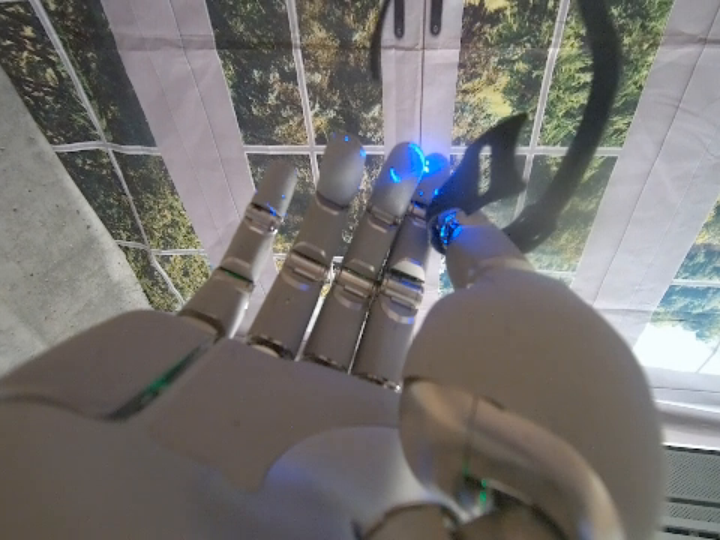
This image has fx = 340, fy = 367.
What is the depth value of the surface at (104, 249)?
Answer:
Maybe 749 mm.
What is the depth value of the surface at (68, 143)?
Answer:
Maybe 622 mm.
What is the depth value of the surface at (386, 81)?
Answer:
Maybe 460 mm.
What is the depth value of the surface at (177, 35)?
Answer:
Maybe 478 mm.
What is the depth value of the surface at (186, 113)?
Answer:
Maybe 538 mm.
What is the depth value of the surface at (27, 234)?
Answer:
Maybe 617 mm.
